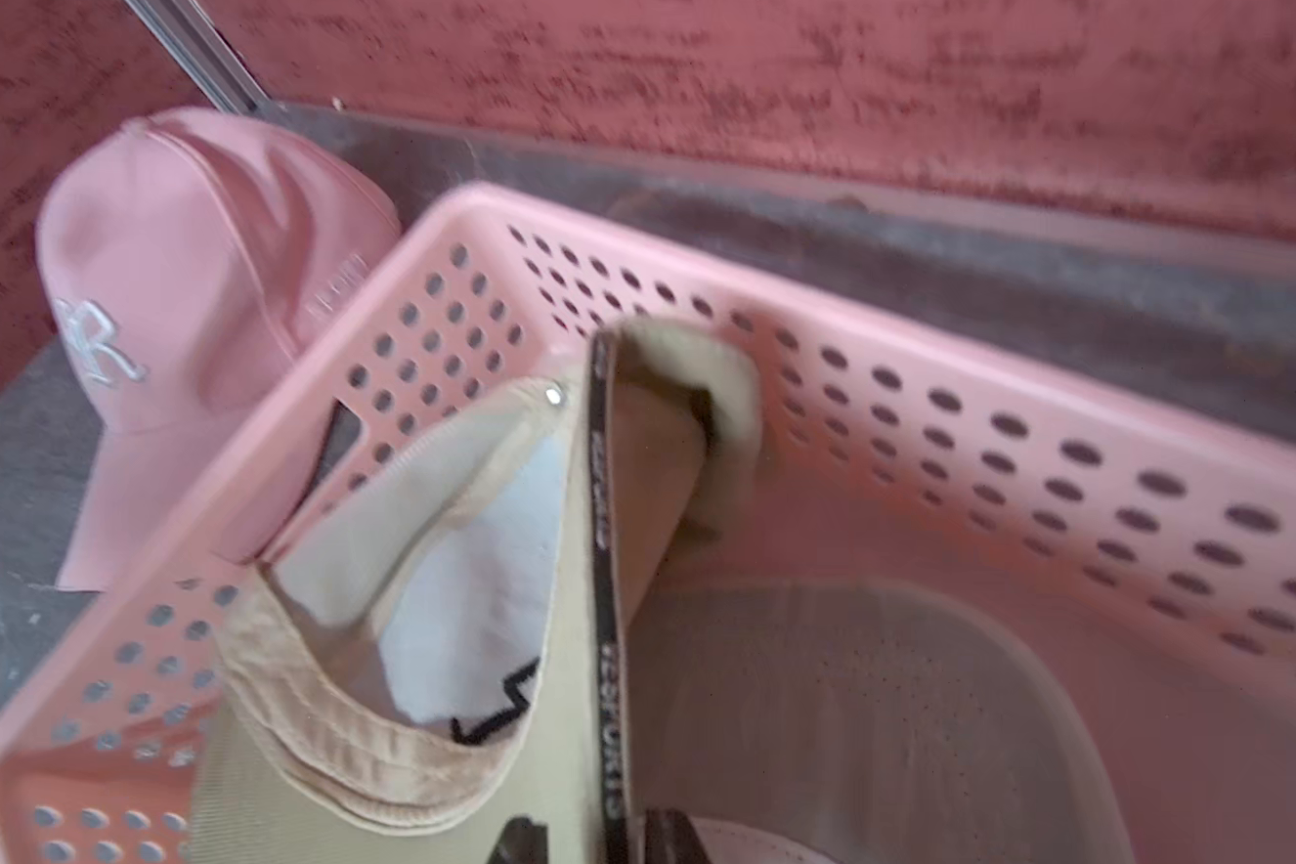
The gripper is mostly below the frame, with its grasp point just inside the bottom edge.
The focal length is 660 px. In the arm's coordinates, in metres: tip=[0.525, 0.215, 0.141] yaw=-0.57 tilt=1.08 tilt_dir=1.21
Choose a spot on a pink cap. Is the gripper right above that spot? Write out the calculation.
Pink cap: at (210, 233)
Spot straight below the gripper: (590, 854)
Offset right in the picture: about -0.210 m
Offset up in the picture: about 0.256 m
Picture right, in the arm's axes = (cos(yaw), sin(yaw)) = (cos(-0.57), sin(-0.57)) = (0.842, -0.540)
Picture up, in the arm's axes = (-sin(yaw), cos(yaw)) = (0.540, 0.842)
Move = offset right * picture right + offset up * picture up = -0.210 * (0.842, -0.540) + 0.256 * (0.540, 0.842) = (-0.039, 0.329) m
New position = tip + move = (0.525, 0.215) + (-0.039, 0.329) = (0.486, 0.544) m
Distance to move = sqrt((-0.039)^2 + 0.329^2) = 0.331 m
Lined up (within 0.02 m)? 0.331 >= 0.02, so no
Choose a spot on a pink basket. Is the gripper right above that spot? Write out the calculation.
Pink basket: at (1273, 611)
Spot straight below the gripper: (590, 854)
Offset right in the picture: about 0.128 m
Offset up in the picture: about 0.048 m
Picture right, in the arm's axes = (cos(yaw), sin(yaw)) = (cos(-0.57), sin(-0.57)) = (0.842, -0.540)
Picture up, in the arm's axes = (-sin(yaw), cos(yaw)) = (0.540, 0.842)
Move = offset right * picture right + offset up * picture up = 0.128 * (0.842, -0.540) + 0.048 * (0.540, 0.842) = (0.134, -0.029) m
New position = tip + move = (0.525, 0.215) + (0.134, -0.029) = (0.659, 0.186) m
Distance to move = sqrt(0.134^2 + (-0.029)^2) = 0.137 m
Lined up (within 0.02 m)? 0.137 >= 0.02, so no
